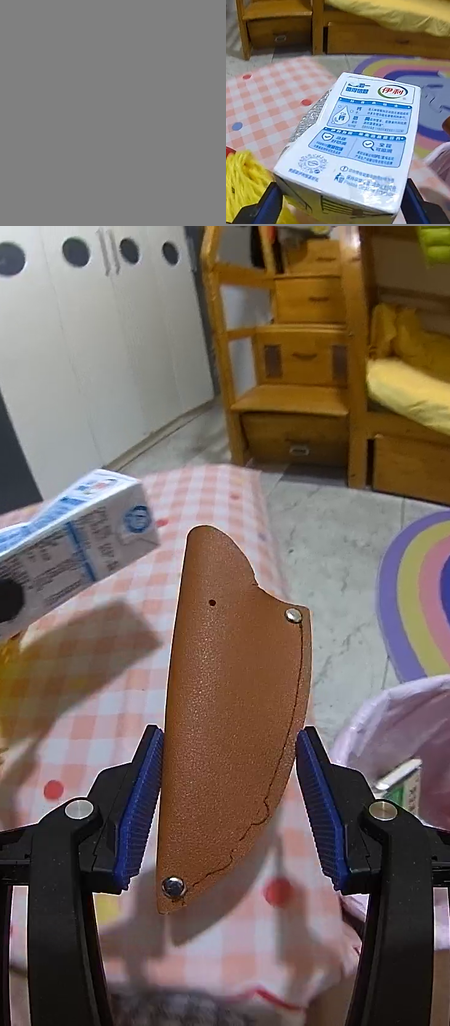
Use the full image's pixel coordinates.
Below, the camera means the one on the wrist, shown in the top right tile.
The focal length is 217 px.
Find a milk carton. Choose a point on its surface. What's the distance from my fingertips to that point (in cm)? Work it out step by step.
Where the fingertips would meet: pixel (340, 189), depth ≈ 13.1 cm
Milk carton: pixel (348, 155), depth ≈ 10.6 cm
Ahead = object depth − fingertip depth = 10.6 − 13.1 = -2.5 cm
Right of the fingertips ≈ 0.4 cm
Down from the fingertips ≈ -2.4 cm
Total distance = √(ahead² + right² + down²) = √((-2.5)² + 0.4² + (-2.4)²) = 3.5 cm
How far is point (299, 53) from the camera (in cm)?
125.9
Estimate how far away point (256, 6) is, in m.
1.14
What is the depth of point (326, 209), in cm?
10.1
